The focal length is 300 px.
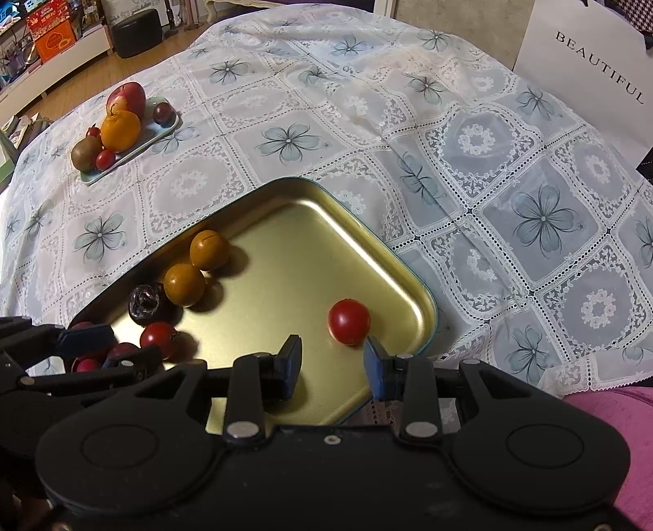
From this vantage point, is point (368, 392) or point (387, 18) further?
point (387, 18)

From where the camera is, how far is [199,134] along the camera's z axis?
0.367 metres

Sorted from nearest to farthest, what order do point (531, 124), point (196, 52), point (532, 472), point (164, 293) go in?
point (532, 472), point (164, 293), point (531, 124), point (196, 52)

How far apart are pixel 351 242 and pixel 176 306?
0.575 ft

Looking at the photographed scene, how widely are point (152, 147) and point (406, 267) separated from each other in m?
0.396

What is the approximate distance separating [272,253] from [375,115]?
0.708 ft

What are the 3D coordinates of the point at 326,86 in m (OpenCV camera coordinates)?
(-0.012, -0.263, 0.381)

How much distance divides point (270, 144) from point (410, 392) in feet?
1.151

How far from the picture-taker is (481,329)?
26.5 centimetres

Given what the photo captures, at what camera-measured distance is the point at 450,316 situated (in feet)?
0.945

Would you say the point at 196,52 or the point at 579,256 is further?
the point at 196,52

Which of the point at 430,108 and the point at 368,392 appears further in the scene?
the point at 430,108

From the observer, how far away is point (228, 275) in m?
0.270

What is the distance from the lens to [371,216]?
304 millimetres

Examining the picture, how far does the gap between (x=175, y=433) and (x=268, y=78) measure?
53.4cm

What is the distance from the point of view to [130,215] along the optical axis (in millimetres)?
310

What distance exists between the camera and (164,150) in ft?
1.192

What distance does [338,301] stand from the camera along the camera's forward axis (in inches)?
9.40

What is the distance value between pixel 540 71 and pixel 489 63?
109 mm

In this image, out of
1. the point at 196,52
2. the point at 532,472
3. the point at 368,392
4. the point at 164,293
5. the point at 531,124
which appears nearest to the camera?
the point at 532,472

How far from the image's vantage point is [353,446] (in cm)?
5.4

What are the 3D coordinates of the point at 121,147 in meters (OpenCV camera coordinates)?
(-0.324, -0.186, 0.352)

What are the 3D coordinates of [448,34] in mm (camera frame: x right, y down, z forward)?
(213, -437, 412)
